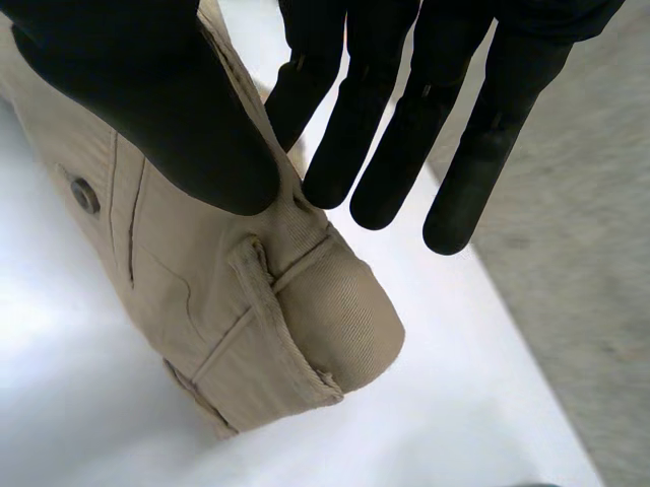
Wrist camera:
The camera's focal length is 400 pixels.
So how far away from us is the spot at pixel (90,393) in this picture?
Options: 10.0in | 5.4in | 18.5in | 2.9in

10.0in

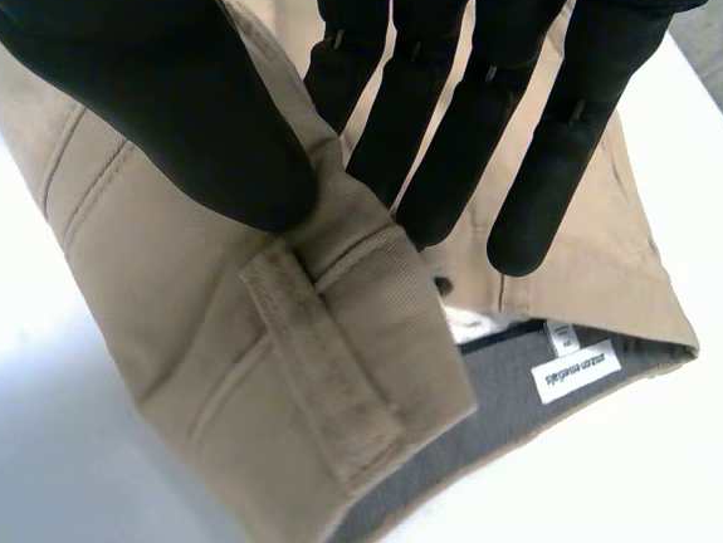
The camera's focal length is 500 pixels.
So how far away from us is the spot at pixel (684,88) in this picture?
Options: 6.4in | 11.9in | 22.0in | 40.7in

22.0in

